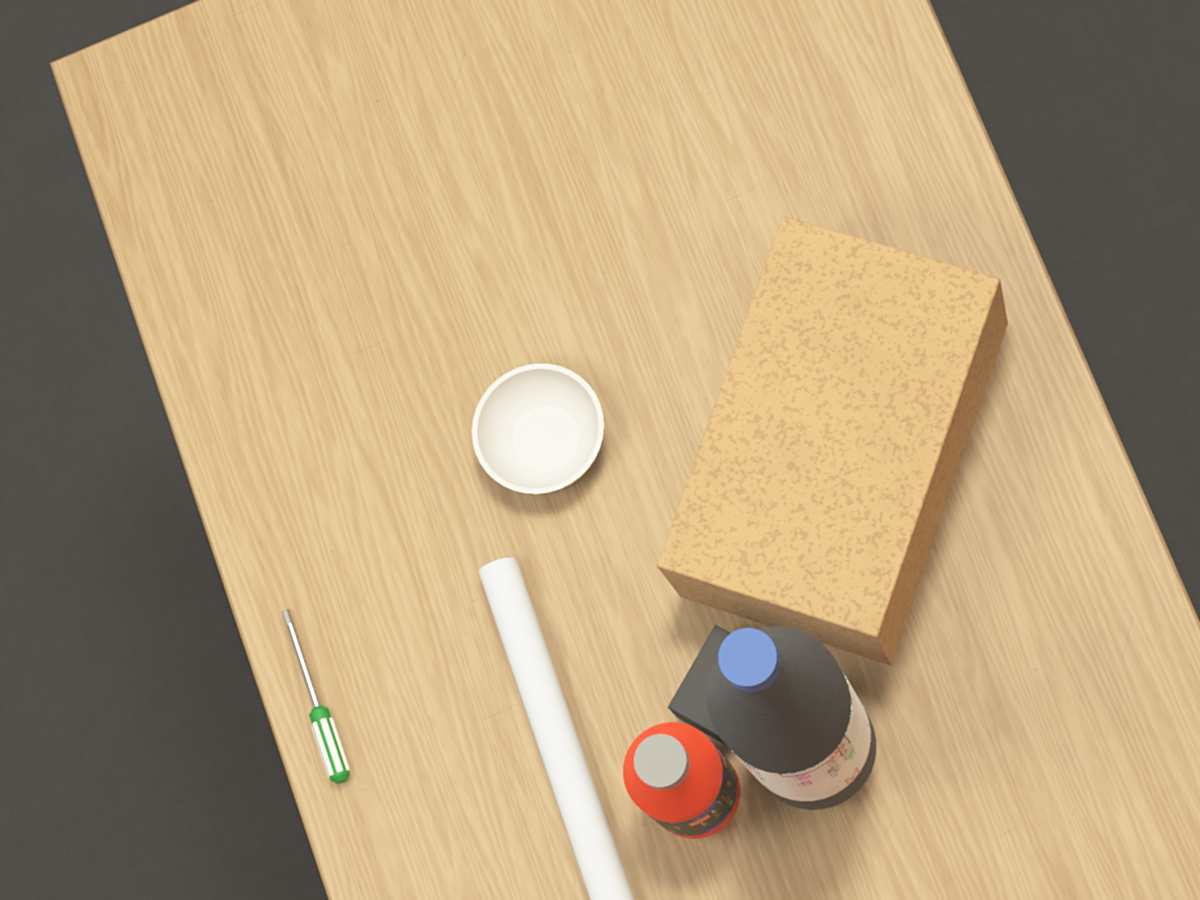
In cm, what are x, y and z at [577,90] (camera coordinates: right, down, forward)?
(-1.5, -23.2, 197.9)

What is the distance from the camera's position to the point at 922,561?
1.84 metres

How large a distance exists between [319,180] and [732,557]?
40.9 cm

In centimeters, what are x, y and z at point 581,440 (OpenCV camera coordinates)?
(-1.2, -0.6, 191.5)

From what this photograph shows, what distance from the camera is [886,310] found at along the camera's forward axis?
5.933ft

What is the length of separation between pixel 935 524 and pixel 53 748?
1258mm

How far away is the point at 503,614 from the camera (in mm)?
1877

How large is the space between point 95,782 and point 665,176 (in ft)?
3.72

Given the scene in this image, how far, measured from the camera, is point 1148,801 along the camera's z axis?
5.918 ft

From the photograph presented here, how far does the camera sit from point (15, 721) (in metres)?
2.88

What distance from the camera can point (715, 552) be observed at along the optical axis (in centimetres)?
179.1

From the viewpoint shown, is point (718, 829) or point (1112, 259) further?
point (1112, 259)

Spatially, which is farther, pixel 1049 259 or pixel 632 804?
pixel 1049 259

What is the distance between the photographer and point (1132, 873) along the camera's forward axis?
1795mm

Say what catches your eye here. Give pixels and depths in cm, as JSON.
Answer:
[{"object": "box", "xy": [835, 438], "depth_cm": 179.5}]

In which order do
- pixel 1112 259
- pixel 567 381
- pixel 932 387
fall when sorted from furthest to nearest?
pixel 1112 259 → pixel 567 381 → pixel 932 387

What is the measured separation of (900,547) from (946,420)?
0.08 metres

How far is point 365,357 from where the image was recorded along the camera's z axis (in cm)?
196.0
